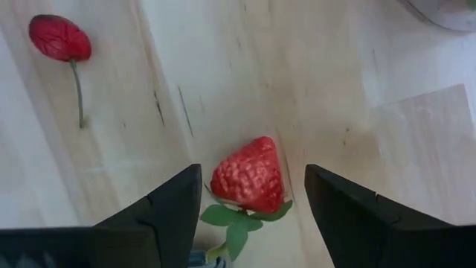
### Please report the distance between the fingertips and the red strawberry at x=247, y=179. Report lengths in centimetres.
I estimate 1.6 cm.

